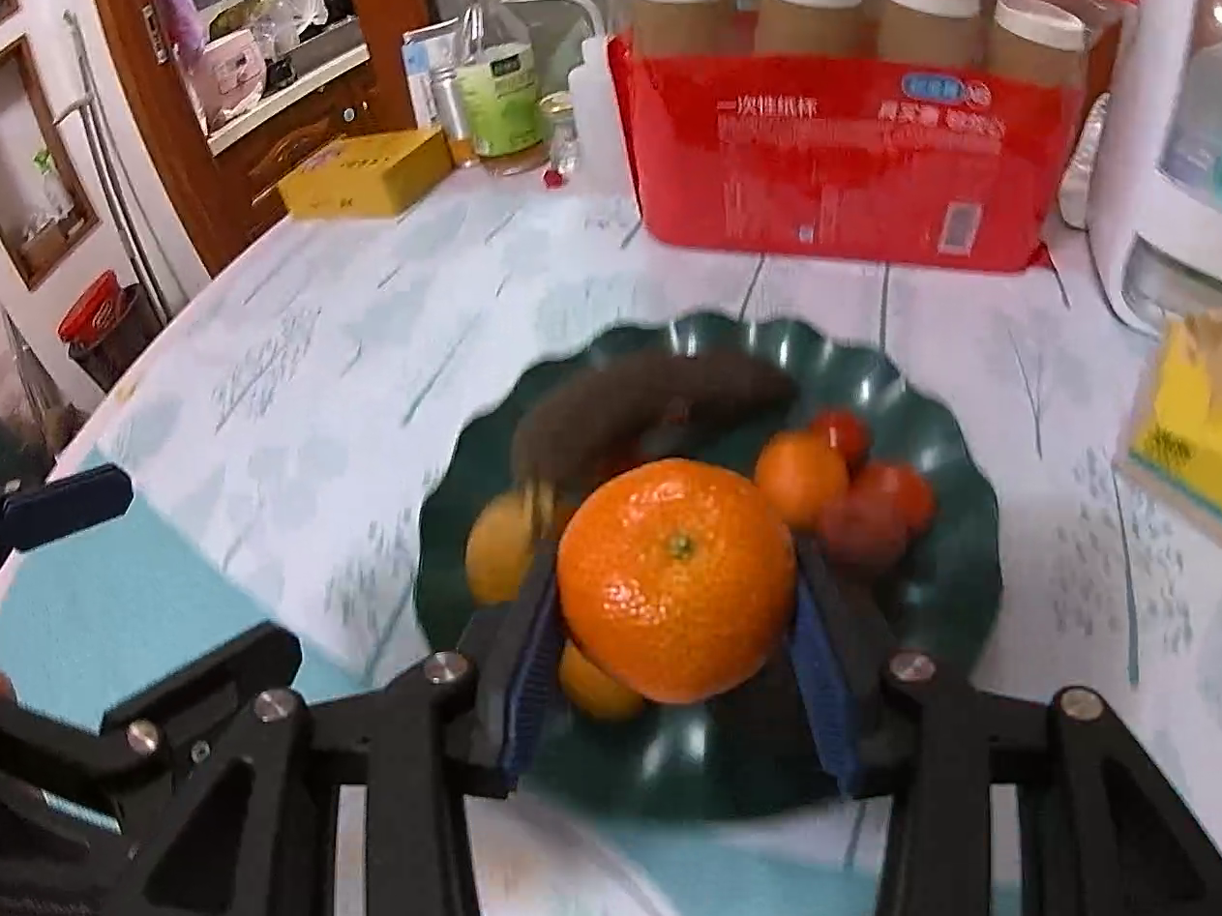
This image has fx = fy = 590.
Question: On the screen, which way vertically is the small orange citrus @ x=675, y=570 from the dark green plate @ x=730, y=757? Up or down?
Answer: up

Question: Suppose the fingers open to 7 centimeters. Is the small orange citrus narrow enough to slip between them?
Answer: yes

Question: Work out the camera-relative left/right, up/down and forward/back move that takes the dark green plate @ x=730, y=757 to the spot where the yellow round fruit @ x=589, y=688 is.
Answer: left: 4.8 centimeters, up: 2.6 centimeters, forward: 0.6 centimeters

